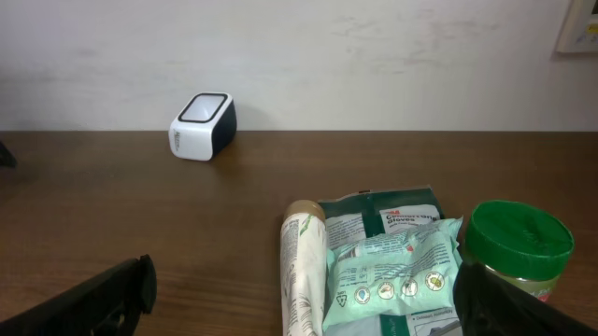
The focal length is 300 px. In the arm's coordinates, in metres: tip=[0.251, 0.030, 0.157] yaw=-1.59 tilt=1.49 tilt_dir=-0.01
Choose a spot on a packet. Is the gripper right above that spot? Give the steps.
Packet: at (393, 270)
Spot straight below the gripper: below the image
Gap right in the image ≈ 0.067 m
Gap up in the image ≈ 0.104 m
Image right, in the arm's axes = (cos(yaw), sin(yaw)) = (cos(-1.59), sin(-1.59)) = (-0.019, -1.000)
Image up, in the arm's axes = (-sin(yaw), cos(yaw)) = (1.000, -0.019)
Move = gap right * image right + gap up * image up = 0.067 * (-0.019, -1.000) + 0.104 * (1.000, -0.019) = (0.103, -0.069) m
New position = tip + move = (0.251, 0.030) + (0.103, -0.069) = (0.354, -0.039) m
Distance to move = sqrt(0.103^2 + (-0.069)^2) = 0.124 m
Lined up (within 0.02 m)? 0.124 >= 0.02, so no
